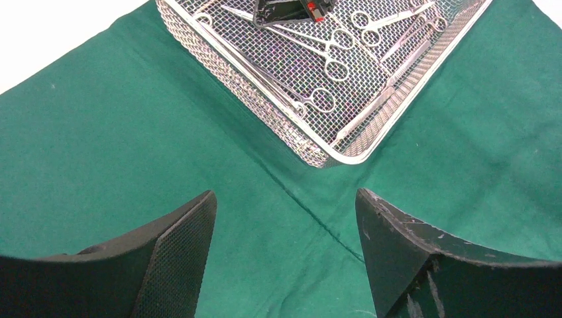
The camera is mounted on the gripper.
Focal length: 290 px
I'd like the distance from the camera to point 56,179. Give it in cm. 24.2 cm
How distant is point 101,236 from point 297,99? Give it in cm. 22.7 cm
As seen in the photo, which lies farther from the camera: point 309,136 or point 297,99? point 297,99
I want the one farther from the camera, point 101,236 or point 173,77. point 173,77
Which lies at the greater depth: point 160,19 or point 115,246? point 160,19
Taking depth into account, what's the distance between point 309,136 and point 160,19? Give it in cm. 20.8 cm
